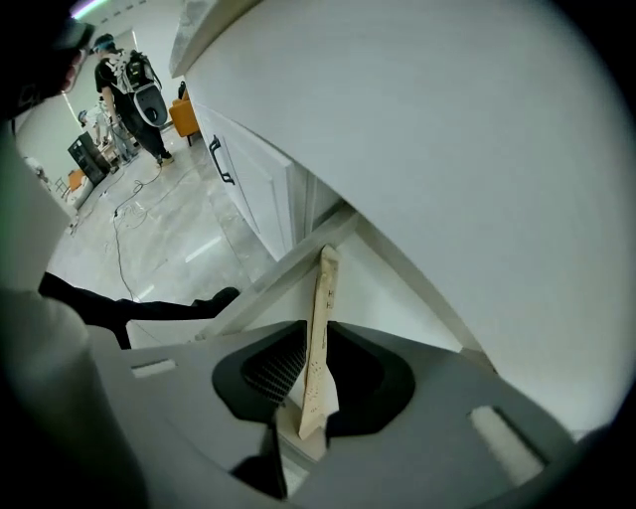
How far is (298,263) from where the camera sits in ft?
0.448

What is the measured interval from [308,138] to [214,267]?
80.6 centimetres

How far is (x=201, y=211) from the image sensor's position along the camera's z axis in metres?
0.809

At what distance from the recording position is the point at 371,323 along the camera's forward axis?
0.158 metres

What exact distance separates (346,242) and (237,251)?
0.687 metres

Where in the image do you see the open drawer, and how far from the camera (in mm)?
[289, 261], 132 mm

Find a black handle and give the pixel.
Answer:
(216, 159)

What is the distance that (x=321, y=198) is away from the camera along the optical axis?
0.133m

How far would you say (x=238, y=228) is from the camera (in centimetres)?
76.1

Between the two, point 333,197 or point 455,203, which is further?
point 333,197

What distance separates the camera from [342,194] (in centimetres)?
7.0

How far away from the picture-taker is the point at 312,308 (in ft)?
0.526

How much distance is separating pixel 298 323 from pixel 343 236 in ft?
0.352

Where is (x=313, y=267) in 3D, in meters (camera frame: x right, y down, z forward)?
(-0.007, 0.021, 0.169)

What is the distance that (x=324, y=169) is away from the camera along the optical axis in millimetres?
69

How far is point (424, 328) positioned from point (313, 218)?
0.614 ft

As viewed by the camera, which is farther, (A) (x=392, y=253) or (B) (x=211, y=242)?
(B) (x=211, y=242)

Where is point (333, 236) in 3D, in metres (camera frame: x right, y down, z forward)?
(0.013, -0.014, 0.148)
